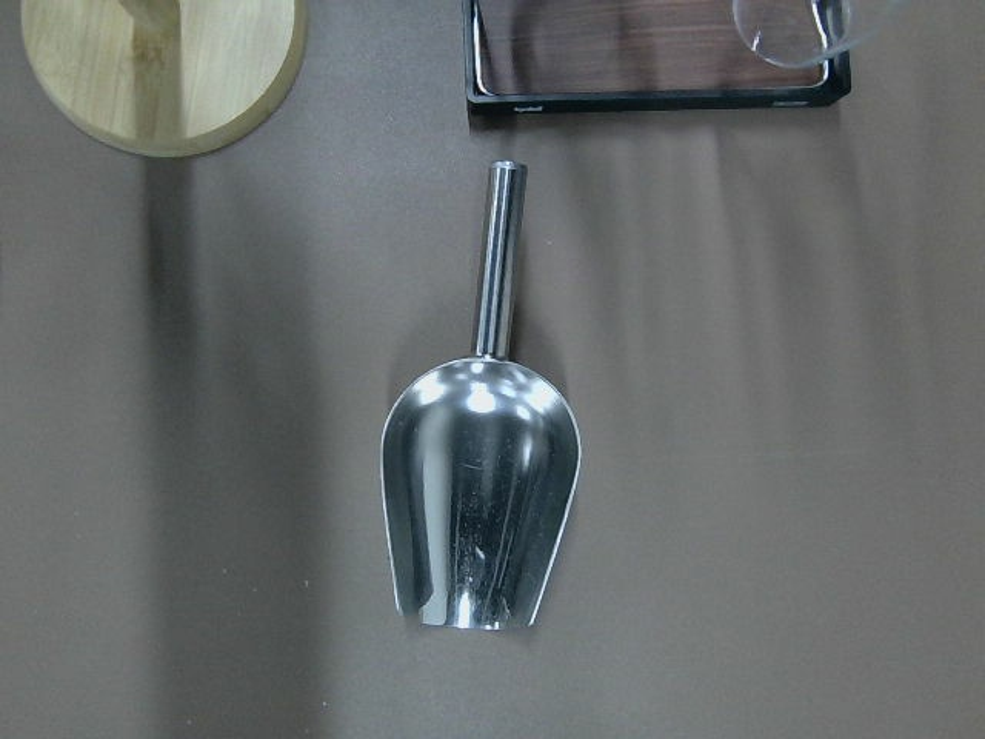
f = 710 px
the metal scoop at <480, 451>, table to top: 55 millimeters.
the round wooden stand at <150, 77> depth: 375 millimeters.
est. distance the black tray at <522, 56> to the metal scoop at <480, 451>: 218 millimeters.
